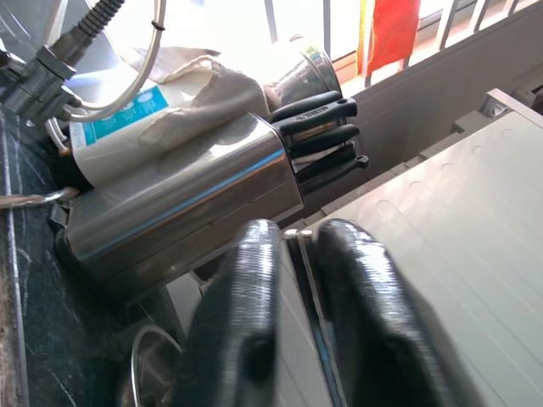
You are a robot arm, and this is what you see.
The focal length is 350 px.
Pixel x=188, y=119 or pixel x=326, y=320, farther from camera?
Answer: Pixel x=188, y=119
Pixel x=448, y=212 or pixel x=372, y=284, farther from camera?
Answer: Pixel x=448, y=212
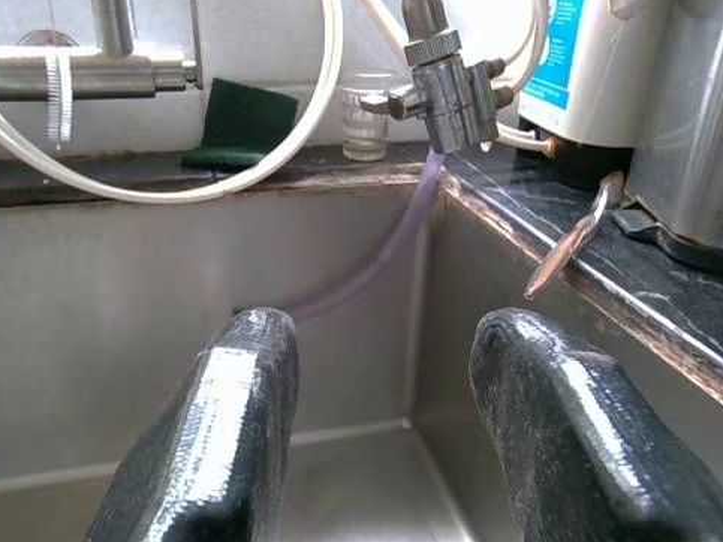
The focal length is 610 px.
Pixel x=427, y=378 or pixel x=542, y=390, farther from camera?
Answer: Pixel x=427, y=378
Pixel x=559, y=536 or pixel x=592, y=2, farther from camera?
Answer: Pixel x=592, y=2
